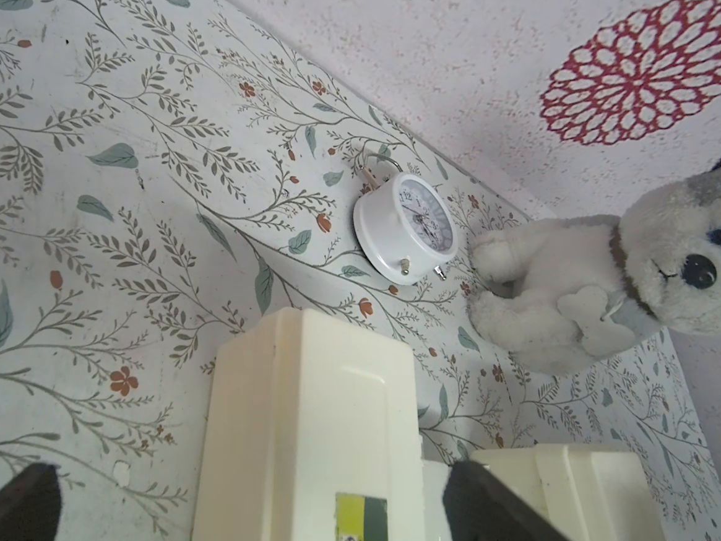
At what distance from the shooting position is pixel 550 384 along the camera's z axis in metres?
0.53

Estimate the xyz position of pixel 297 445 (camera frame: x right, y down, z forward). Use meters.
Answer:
(-0.027, 0.067, 0.172)

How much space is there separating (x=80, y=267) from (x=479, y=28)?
17.52 inches

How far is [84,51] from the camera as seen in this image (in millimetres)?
251

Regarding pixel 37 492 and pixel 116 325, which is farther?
pixel 116 325

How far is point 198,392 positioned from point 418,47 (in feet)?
1.36

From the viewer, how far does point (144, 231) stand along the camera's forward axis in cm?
23.9

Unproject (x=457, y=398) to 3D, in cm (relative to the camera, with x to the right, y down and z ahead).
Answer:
(7.9, 10.5, 40.5)

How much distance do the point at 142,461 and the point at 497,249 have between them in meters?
0.41

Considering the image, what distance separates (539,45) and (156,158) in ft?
1.38

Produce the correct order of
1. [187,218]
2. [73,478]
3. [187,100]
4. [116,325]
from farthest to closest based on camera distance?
1. [187,100]
2. [187,218]
3. [116,325]
4. [73,478]

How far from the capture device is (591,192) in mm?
677

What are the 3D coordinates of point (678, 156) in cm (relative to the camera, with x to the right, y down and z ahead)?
(38.4, -13.8, 62.3)

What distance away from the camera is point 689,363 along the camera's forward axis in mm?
837

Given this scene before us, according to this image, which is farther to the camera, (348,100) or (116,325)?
(348,100)

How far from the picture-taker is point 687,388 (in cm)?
82.8

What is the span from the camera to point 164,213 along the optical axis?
255 millimetres

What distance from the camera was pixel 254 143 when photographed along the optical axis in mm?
338

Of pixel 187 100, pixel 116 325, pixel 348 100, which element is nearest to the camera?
pixel 116 325

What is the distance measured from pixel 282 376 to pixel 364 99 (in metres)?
0.38

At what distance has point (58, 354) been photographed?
0.19 m

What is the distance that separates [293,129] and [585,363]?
1.143ft

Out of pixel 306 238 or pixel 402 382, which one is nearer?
pixel 402 382
